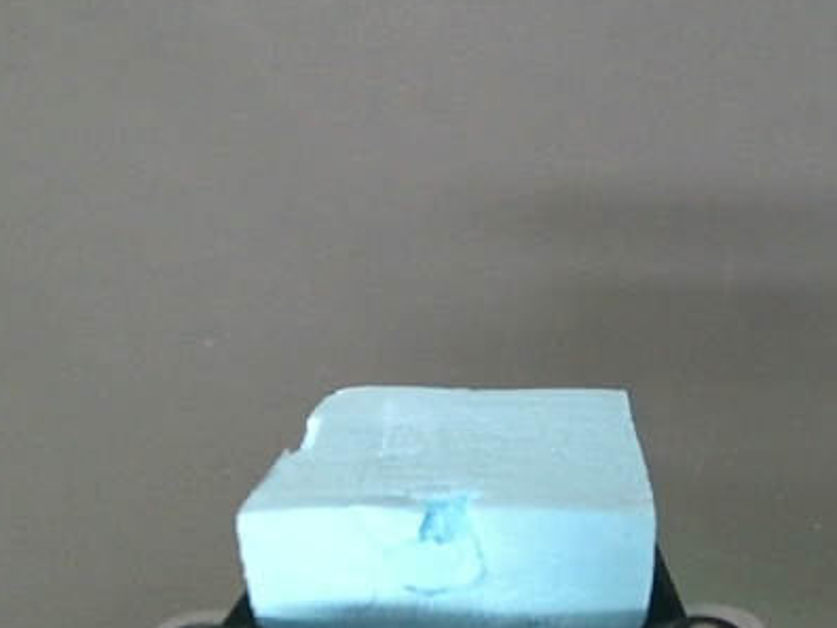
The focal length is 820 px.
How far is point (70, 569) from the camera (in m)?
0.68
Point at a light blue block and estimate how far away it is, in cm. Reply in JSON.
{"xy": [449, 548], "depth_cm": 13.4}
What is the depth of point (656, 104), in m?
0.54
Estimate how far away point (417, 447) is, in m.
0.15
